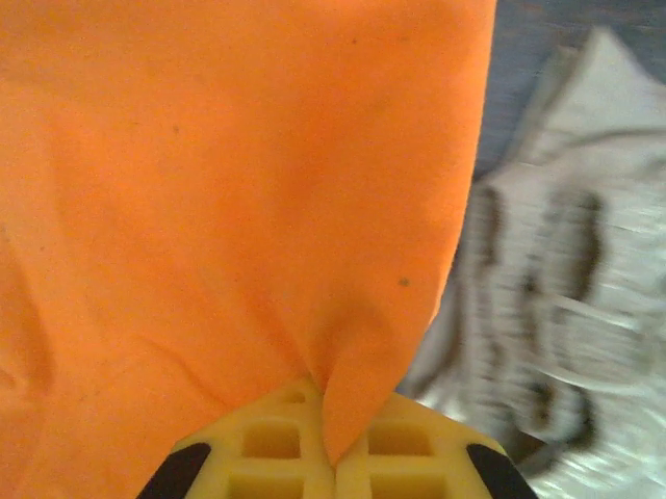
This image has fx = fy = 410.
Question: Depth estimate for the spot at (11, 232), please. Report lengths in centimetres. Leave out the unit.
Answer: 16.9

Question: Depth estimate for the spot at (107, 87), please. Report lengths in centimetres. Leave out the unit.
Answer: 16.5

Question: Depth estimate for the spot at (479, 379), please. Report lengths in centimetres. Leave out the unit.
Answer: 22.3

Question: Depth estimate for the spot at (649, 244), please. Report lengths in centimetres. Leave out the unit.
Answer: 20.0

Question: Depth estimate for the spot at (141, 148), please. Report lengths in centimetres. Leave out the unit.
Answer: 16.9

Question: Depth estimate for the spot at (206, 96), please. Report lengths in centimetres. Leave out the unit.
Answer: 16.5

